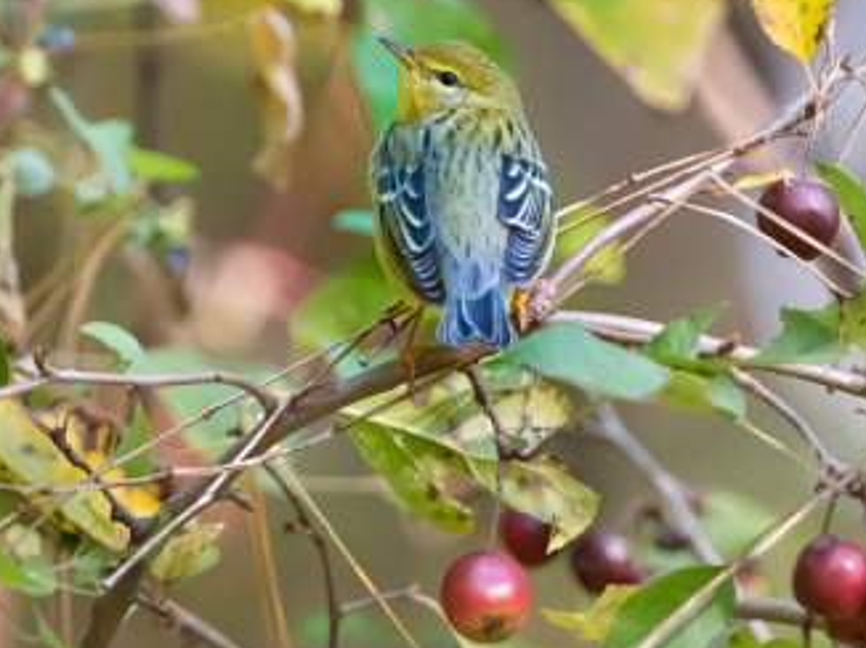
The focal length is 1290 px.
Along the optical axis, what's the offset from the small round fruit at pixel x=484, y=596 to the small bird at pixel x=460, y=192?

7.7 cm.

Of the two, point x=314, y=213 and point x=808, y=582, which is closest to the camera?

Point x=808, y=582.

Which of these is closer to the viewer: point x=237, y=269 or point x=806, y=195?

Point x=806, y=195.

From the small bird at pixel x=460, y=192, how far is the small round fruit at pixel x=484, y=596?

13.0 cm.

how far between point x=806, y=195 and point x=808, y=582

10.2 cm.

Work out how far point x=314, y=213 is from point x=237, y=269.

4.8 cm.

